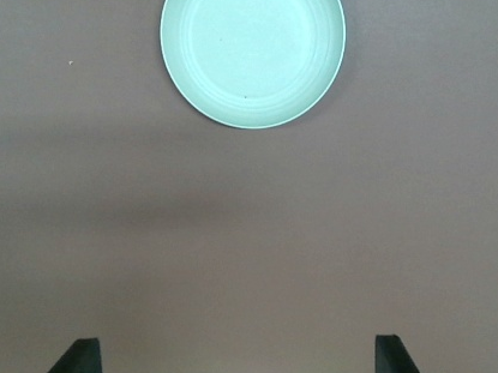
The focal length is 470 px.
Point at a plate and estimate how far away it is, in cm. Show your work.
Position in the image: (255, 29)
Endpoints: (161, 32), (345, 32)
Size in the image = 345 − 161 = 184 px
Physical size ≈ 22.8 cm
Depth = focal length × physical size / size in the image = 470 × 22.8 / 184 = 58.2 cm
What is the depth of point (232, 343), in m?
0.688
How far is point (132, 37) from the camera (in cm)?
58.4
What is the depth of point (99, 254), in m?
0.652
